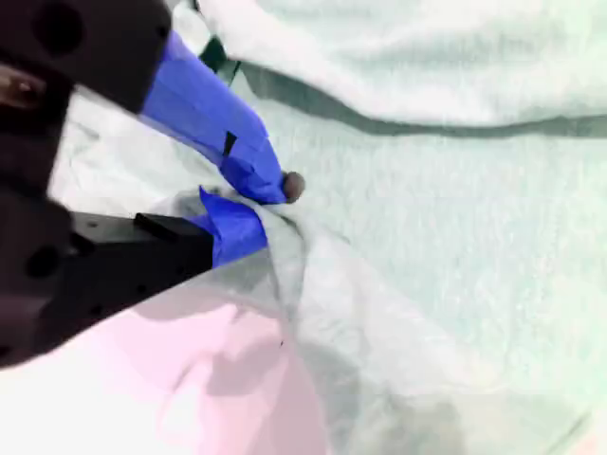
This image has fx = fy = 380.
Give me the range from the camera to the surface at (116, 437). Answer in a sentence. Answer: That's 18.0 cm.
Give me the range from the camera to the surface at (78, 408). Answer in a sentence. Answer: That's 20.3 cm.
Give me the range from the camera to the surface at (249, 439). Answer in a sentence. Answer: That's 13.1 cm.
